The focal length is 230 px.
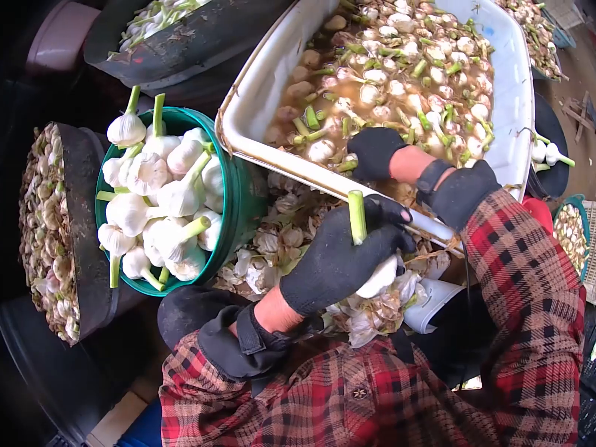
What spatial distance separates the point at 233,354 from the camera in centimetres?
18.2

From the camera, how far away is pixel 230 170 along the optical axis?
0.298 metres

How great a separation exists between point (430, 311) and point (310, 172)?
0.363 m

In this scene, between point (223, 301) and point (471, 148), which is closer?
point (223, 301)

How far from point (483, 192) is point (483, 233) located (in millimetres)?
44

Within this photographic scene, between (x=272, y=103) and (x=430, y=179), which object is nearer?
(x=430, y=179)

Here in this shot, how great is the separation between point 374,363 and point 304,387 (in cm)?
8.7

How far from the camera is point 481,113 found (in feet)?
1.160

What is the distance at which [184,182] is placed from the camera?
0.867ft

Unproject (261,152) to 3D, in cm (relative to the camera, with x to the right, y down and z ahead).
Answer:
(-4.9, -9.2, 28.6)

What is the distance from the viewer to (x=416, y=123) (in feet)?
1.235

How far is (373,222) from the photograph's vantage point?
200 millimetres

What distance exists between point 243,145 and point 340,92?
24.9 centimetres

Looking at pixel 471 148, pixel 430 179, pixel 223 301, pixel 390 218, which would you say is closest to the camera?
pixel 390 218

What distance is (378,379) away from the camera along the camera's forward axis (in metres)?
0.193

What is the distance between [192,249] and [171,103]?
0.488m

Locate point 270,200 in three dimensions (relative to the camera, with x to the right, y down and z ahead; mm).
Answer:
(-73, -59, 592)

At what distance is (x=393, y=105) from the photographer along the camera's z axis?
38.5 centimetres

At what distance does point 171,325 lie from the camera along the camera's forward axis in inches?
9.05

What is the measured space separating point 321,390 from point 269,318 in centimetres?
12.0

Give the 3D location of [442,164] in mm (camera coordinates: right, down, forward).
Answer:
(175, -75, 235)

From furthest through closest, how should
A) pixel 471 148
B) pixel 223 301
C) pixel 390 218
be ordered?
pixel 471 148 → pixel 223 301 → pixel 390 218
